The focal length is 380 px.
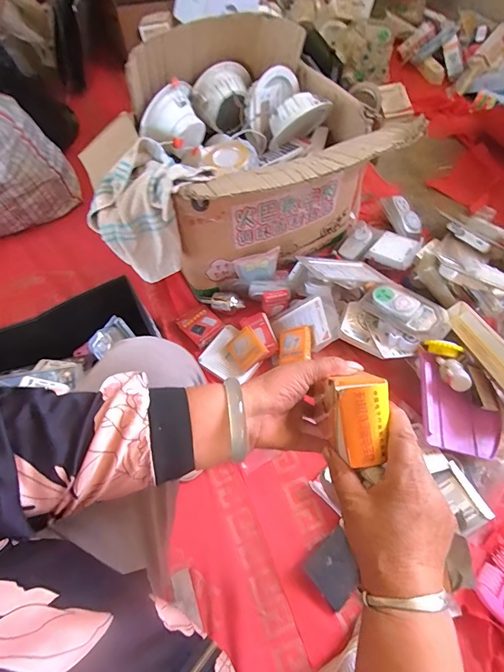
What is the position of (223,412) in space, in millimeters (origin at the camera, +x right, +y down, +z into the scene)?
(-24, 65, 322)

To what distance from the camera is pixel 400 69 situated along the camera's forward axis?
156.3 cm

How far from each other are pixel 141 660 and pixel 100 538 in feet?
0.548

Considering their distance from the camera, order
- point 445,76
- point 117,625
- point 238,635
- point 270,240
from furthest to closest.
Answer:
point 445,76
point 270,240
point 238,635
point 117,625

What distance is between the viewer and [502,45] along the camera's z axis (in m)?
1.410

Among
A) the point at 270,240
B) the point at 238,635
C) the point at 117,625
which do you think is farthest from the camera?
the point at 270,240

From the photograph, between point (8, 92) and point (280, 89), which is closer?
point (280, 89)

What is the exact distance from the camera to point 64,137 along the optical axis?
134.9cm

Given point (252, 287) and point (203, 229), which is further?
point (252, 287)

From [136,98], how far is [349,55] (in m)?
1.011

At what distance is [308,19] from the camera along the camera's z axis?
1.362m

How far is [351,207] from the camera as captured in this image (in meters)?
0.967

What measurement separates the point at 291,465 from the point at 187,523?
0.239 m

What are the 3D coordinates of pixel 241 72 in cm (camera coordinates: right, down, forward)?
(-2.6, -61.6, 88.8)

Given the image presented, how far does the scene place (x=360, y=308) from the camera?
0.929m

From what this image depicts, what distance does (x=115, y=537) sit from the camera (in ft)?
1.264

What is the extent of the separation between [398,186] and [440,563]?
119.6cm

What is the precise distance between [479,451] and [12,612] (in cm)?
82.1

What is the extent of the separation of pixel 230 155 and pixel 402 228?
0.545m

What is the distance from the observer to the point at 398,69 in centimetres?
157.9

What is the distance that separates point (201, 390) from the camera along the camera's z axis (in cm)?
33.4

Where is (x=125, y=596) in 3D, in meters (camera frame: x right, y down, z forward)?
(-0.088, 0.180, 0.263)
